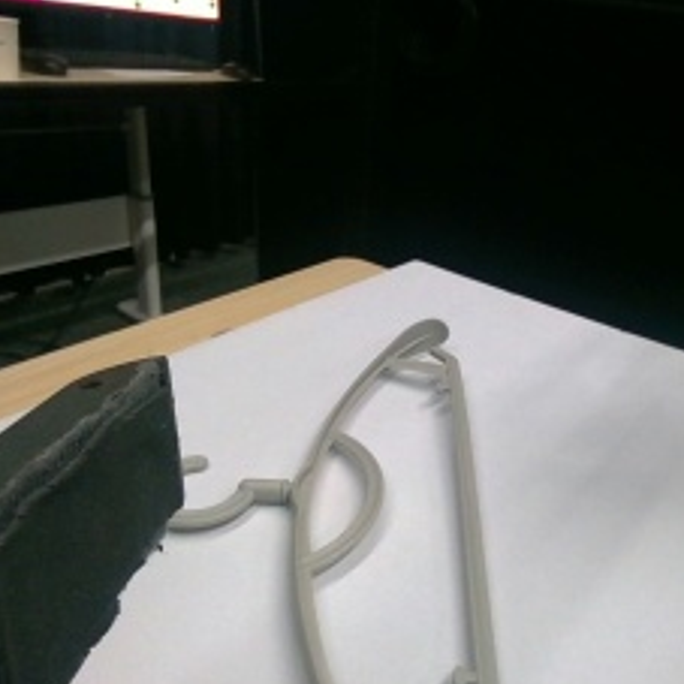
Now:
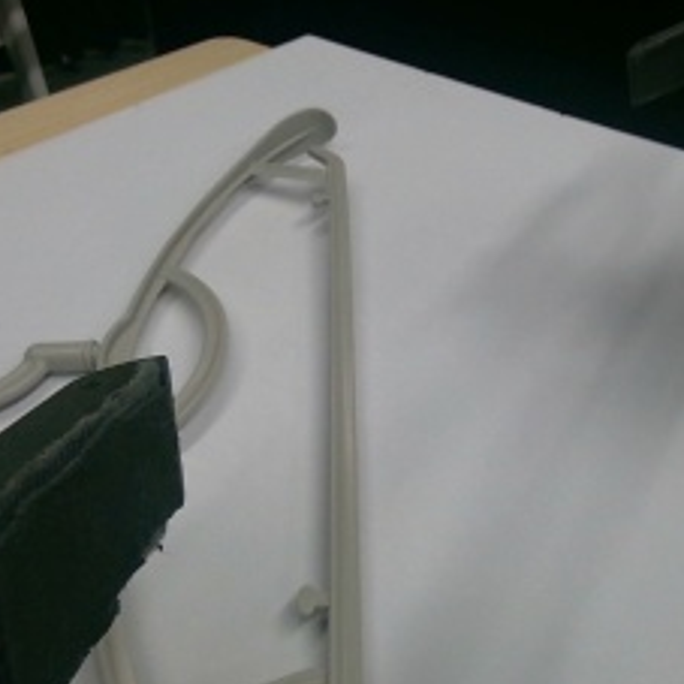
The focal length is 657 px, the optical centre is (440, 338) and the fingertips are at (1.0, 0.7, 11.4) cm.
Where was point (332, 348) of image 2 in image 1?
[461, 499]
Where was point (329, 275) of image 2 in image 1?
[451, 446]
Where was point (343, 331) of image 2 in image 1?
[468, 488]
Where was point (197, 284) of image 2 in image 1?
[356, 444]
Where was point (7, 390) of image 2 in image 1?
[228, 510]
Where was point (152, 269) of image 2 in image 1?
[322, 431]
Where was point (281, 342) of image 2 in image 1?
[420, 492]
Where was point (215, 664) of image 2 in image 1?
out of view
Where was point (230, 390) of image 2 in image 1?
[386, 524]
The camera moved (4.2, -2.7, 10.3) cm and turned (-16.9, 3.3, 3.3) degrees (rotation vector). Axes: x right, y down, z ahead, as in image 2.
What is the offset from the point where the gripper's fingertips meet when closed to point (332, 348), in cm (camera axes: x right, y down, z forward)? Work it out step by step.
In image 1: (461, 499)
Lens distortion: small
Corrected for the turn = (461, 499) rotated by (16.9, -3.3, -3.3) degrees = (426, 302)
Disparity in x = 426 - 332 = 94 px
Pixels from centre = 426 - 440 = -14 px
Depth = (focal length * move right - pixels from centre * move ahead) / disparity = (657 * 4.2 - (-14) * 10.3) / 94 = (2759.4 - (-144.2)) / 94 = 2903.6 / 94 = 30.9 cm
Right of the camera = (x - centre x) * depth / focal length = (332 - 440) * 30.9 / 657 = -5.1 cm
Down from the camera = (y - centre y) * depth / focal length = (348 - 338) * 30.9 / 657 = 0.5 cm
From the fingertips = (right, down, depth) - fingertips = (-5.1, 0.5, 30.9) - (1.0, 0.7, 11.4) = (-6.1, -0.2, 19.5) cm
Is that point where the fingertips would close? no
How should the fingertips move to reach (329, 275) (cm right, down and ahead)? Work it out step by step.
In image 1: (451, 446)
Lens distortion: small
Corrected for the turn = (451, 446) rotated by (16.9, -3.3, -3.3) degrees = (413, 251)
Disparity in x = 413 - 329 = 84 px
Pixels from centre = 413 - 440 = -27 px
Depth = (focal length * move right - pixels from centre * move ahead) / disparity = (657 * 4.2 - (-27) * 10.3) / 84 = (2759.4 - (-278.1)) / 84 = 3037.5 / 84 = 36.2 cm
Right of the camera = (x - centre x) * depth / focal length = (329 - 440) * 36.2 / 657 = -6.1 cm
Down from the camera = (y - centre y) * depth / focal length = (275 - 338) * 36.2 / 657 = -3.5 cm
From the fingertips = (right, down, depth) - fingertips = (-6.1, -3.5, 36.2) - (1.0, 0.7, 11.4) = (-7.1, -4.2, 24.8) cm
Is that point where the fingertips would close? no
